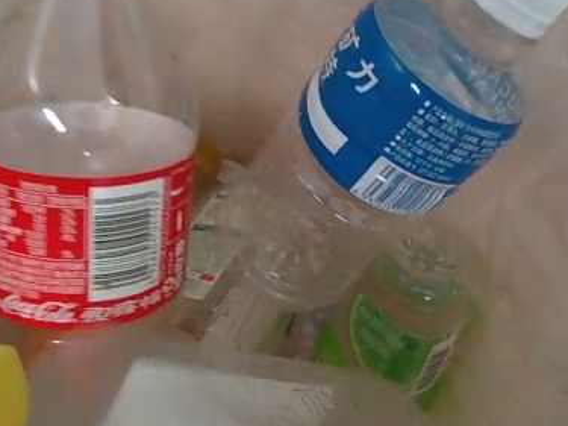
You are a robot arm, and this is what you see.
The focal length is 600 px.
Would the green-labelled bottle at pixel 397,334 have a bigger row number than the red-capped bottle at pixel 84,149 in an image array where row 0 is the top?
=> Yes
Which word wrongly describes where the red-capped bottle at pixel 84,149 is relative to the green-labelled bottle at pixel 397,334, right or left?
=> Right
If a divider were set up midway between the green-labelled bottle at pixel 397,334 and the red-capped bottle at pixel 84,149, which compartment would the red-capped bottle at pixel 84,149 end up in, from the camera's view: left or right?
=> Left
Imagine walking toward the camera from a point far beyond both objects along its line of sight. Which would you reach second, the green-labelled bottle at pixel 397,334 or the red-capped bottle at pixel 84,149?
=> The red-capped bottle
